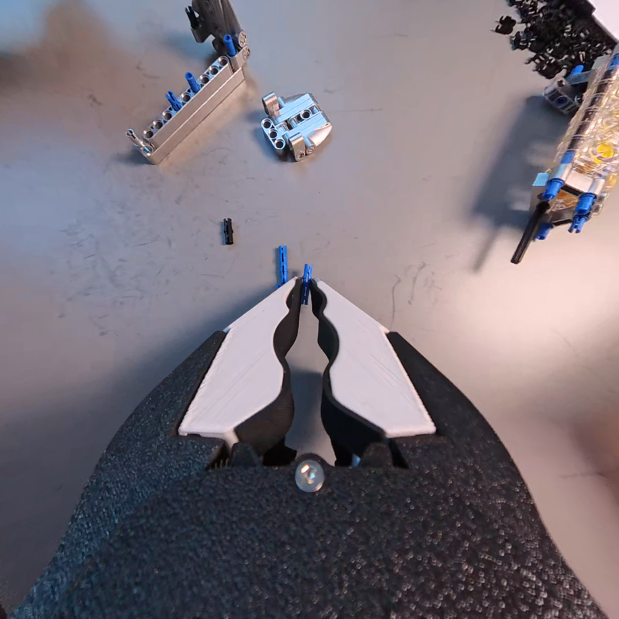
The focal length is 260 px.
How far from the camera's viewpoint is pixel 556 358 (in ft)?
0.491

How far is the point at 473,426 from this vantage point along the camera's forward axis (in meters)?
0.065

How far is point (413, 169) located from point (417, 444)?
16.4cm

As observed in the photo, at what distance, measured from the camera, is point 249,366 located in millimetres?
82

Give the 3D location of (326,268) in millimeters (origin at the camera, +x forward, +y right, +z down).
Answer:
(162, 11, -25)

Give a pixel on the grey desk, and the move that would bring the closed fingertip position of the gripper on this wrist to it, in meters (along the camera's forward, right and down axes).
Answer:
(418, 187), offset (0.011, 0.069, -0.062)

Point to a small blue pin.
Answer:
(305,284)

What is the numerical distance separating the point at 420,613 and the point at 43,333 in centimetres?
22.9

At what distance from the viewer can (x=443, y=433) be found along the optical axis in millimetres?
64

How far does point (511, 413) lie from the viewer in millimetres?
148

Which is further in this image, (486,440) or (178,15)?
(178,15)

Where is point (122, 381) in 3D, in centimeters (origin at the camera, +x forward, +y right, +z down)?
(16.2, -11.7, 4.5)

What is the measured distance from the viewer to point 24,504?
157 millimetres

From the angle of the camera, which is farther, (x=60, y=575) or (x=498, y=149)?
(x=498, y=149)

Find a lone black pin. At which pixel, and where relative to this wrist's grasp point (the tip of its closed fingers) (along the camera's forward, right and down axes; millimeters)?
(229, 231), offset (10, -50, -34)

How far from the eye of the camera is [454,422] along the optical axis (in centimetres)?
6.6

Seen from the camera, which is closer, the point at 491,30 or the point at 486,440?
the point at 486,440

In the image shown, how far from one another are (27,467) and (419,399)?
233mm

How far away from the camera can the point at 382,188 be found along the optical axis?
16.5 cm

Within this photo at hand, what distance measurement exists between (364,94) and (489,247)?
0.128 meters
